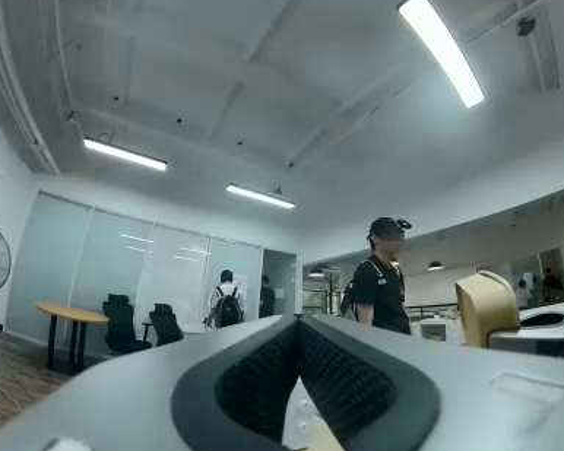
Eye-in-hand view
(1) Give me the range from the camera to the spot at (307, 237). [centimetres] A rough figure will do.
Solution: approximately 547 centimetres
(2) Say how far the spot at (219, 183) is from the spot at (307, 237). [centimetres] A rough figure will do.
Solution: approximately 246 centimetres
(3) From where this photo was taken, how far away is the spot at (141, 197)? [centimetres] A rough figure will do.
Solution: approximately 381 centimetres
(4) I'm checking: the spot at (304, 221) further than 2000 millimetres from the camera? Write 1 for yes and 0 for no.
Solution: 1
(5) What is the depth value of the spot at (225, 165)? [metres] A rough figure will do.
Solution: approximately 4.25 metres
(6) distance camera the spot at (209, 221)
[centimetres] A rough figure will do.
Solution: approximately 448 centimetres
